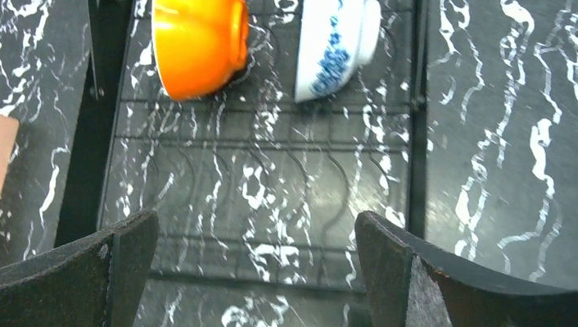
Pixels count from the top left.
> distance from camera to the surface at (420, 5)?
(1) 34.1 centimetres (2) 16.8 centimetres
(1) 34.1 centimetres
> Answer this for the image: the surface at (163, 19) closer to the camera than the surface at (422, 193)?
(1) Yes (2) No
(1) Yes
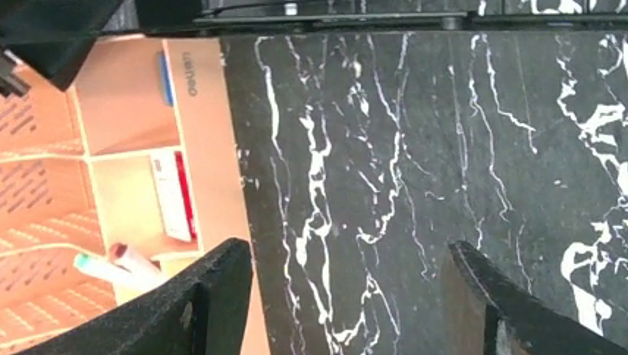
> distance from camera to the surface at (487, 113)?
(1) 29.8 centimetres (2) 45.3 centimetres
(1) 29.8 centimetres
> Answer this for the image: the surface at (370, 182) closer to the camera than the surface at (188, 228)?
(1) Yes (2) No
(1) Yes
